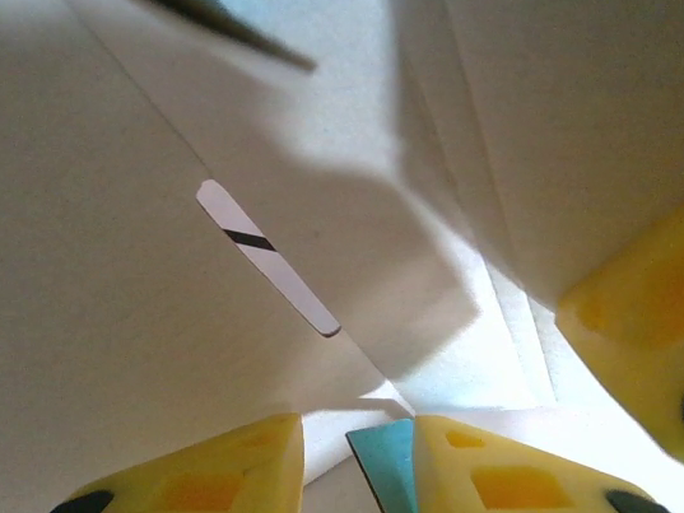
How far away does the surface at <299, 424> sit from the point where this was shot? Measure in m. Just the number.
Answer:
0.084
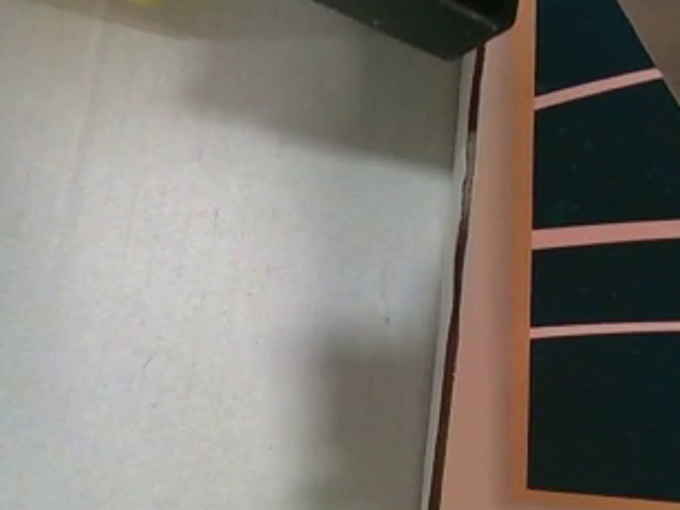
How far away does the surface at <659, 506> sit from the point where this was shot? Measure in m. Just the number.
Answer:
0.499
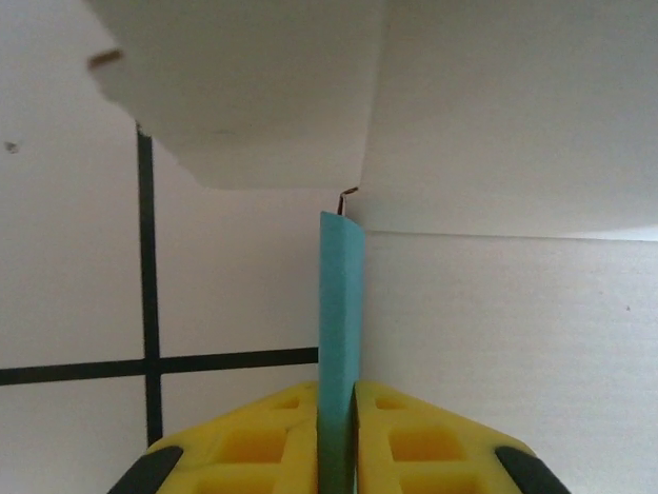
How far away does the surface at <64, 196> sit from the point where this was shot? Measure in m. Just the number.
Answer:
0.103
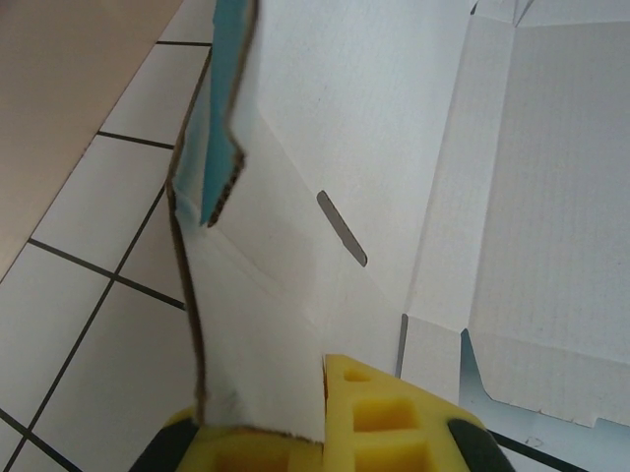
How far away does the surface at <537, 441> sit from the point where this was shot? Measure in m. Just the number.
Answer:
0.152
